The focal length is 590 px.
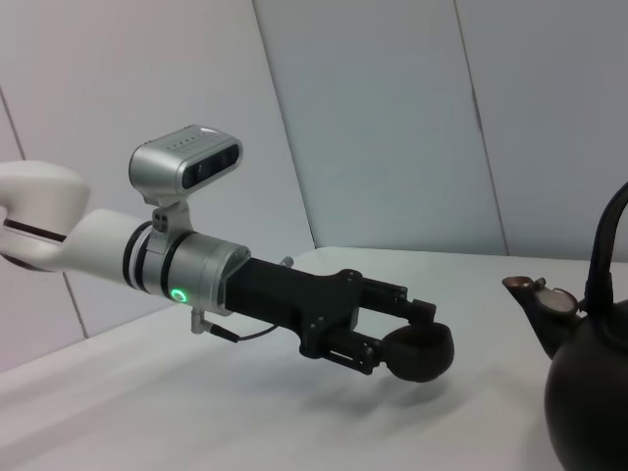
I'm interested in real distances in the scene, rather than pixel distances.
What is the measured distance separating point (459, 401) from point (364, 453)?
0.081 m

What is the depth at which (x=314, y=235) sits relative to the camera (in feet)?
3.448

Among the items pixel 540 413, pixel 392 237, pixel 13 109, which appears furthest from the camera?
pixel 392 237

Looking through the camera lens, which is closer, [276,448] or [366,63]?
[276,448]

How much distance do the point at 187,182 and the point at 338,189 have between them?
0.557 m

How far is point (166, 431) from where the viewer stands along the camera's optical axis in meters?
0.484

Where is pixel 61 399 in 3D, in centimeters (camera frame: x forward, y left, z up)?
(61.6, 26.6, -16.7)

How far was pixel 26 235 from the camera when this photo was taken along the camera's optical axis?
48.6 cm

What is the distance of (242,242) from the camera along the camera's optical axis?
968mm

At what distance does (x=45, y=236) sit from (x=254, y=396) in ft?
0.711

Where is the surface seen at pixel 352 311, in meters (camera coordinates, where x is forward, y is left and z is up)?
(0.425, -0.023, -0.053)

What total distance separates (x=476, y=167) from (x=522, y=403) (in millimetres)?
400

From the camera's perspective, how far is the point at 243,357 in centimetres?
60.5

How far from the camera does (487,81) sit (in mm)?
684

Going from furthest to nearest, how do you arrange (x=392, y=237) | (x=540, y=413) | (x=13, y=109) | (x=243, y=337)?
1. (x=392, y=237)
2. (x=13, y=109)
3. (x=243, y=337)
4. (x=540, y=413)

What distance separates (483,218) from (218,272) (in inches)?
16.98

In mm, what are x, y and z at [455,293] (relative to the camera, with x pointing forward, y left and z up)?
(637, -145, -61)

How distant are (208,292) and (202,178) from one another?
0.276 feet

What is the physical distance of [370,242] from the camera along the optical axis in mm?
943

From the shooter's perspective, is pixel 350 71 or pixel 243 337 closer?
pixel 243 337

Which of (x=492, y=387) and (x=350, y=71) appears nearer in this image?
(x=492, y=387)

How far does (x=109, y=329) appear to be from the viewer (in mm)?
847

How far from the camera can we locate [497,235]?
2.460ft
